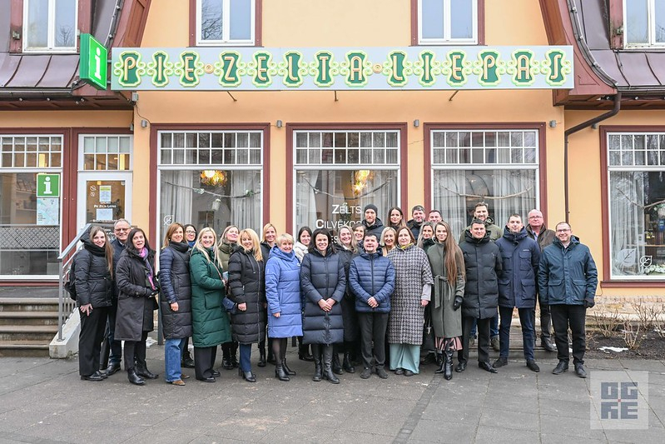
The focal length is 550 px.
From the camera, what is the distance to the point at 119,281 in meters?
6.39

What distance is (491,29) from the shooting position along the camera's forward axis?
10062mm

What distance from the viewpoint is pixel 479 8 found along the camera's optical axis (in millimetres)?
10086

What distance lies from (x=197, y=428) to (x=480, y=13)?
8553mm

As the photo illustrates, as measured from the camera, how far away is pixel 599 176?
33.3 feet

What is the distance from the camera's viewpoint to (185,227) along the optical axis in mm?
7434

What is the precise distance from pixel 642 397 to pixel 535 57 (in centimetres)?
554

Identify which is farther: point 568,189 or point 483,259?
point 568,189

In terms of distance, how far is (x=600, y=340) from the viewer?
8352mm

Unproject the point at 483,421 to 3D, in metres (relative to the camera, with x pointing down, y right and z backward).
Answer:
(1.89, 1.43, -5.26)

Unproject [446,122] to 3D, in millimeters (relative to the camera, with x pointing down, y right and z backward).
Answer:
(-1791, 2044, -9922)

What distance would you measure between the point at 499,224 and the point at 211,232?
221 inches

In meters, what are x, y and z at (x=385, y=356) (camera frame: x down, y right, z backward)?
(1.75, 0.70, -7.23)

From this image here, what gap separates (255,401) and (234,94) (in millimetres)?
5951

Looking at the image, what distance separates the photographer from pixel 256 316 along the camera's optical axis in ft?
21.7

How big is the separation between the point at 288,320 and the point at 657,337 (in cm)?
571

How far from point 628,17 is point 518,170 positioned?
3496 millimetres

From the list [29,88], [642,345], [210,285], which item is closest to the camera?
[210,285]

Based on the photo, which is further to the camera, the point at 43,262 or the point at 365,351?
the point at 43,262

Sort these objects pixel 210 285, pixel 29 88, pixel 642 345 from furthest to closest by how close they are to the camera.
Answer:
pixel 29 88 → pixel 642 345 → pixel 210 285

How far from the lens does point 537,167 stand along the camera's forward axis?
9.90 meters

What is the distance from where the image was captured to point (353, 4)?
10086mm

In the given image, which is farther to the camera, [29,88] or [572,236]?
[29,88]
